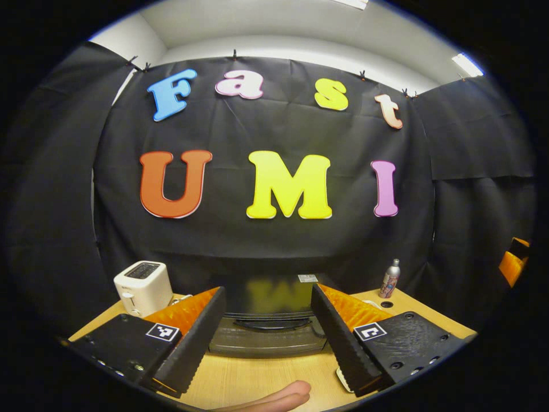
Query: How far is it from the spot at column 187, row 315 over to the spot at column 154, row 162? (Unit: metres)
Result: 0.728 m
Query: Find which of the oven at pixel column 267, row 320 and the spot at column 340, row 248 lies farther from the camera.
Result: The spot at column 340, row 248
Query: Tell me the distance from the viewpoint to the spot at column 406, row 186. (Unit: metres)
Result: 0.753 m
